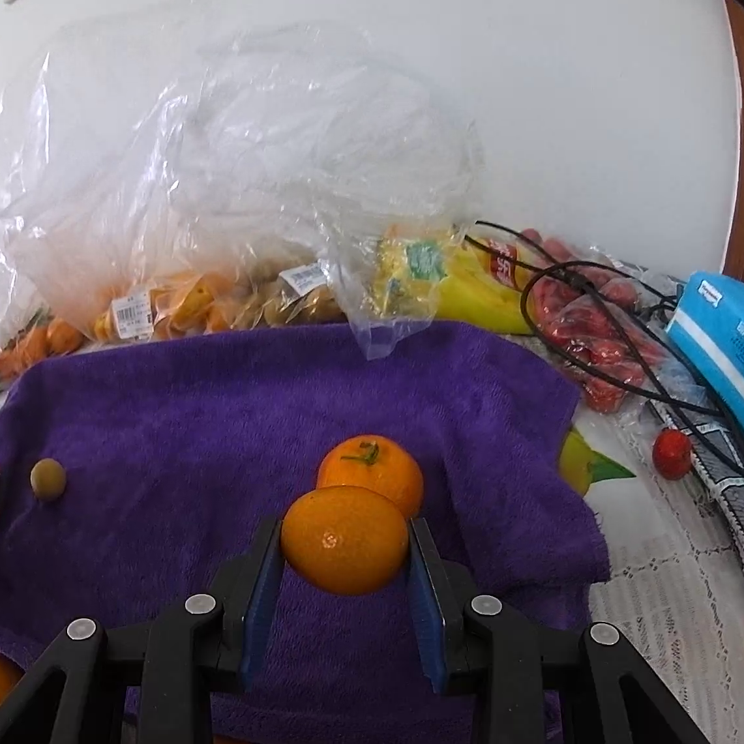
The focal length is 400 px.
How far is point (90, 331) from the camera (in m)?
0.33
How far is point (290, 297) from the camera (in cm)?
27.4
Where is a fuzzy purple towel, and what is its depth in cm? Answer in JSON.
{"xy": [178, 443], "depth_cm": 22.0}
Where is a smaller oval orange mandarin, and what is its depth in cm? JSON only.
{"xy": [377, 464], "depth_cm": 14.8}
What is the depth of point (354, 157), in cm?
19.5
